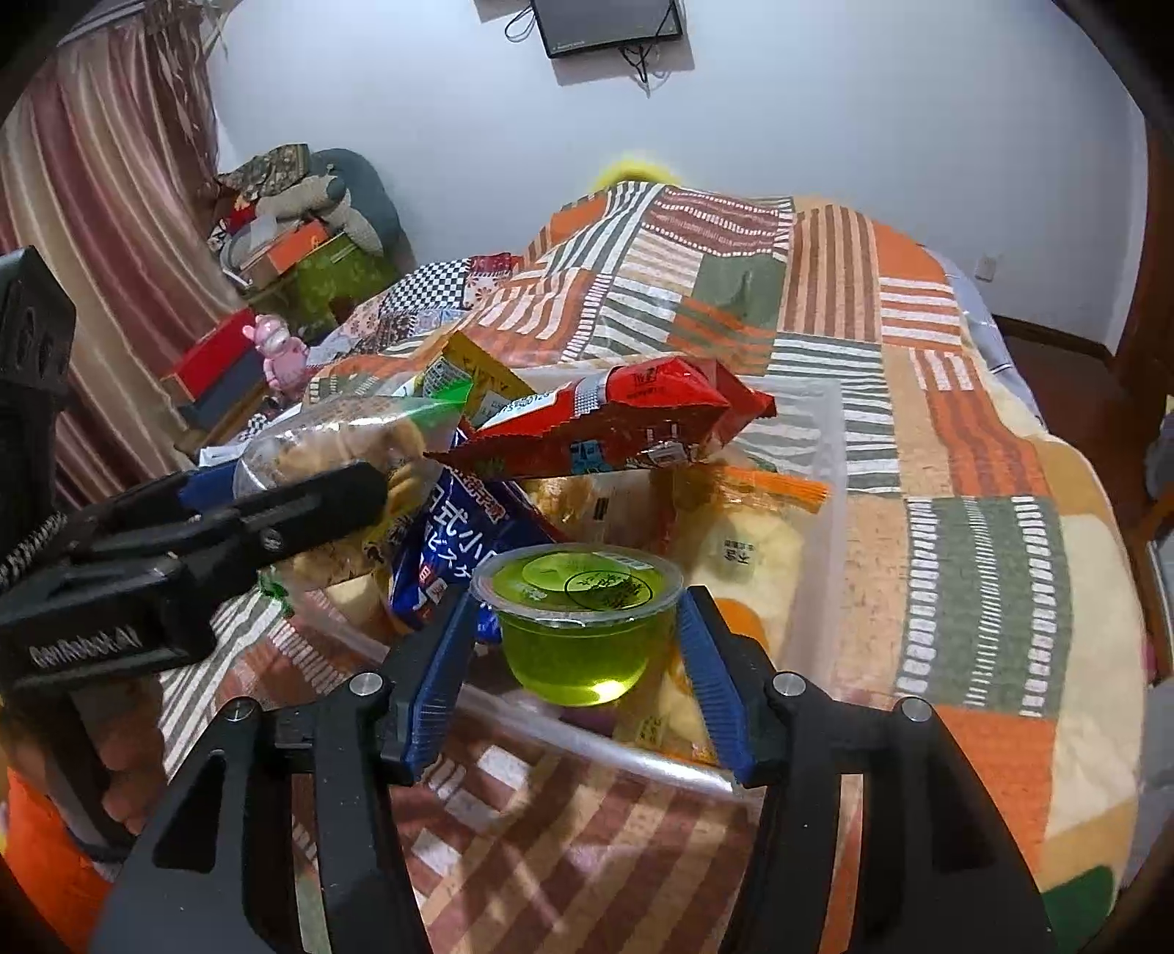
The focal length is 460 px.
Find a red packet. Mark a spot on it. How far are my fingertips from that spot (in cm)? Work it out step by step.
Where the fingertips would meet: pixel (577, 612), depth ≈ 12.9 cm
Red packet: pixel (666, 412), depth ≈ 10.3 cm
Forward = object depth − fingertip depth = 10.3 − 12.9 = -2.6 cm
Right of the fingertips ≈ 2.0 cm
Down from the fingertips ≈ -5.4 cm
Total distance = √(forward² + right² + down²) = √((-2.6)² + 2.0² + (-5.4)²) = 6.3 cm
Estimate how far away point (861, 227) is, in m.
0.441
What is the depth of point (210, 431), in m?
0.834
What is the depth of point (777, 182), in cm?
105.8
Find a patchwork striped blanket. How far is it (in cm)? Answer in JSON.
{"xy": [633, 866], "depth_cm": 11.6}
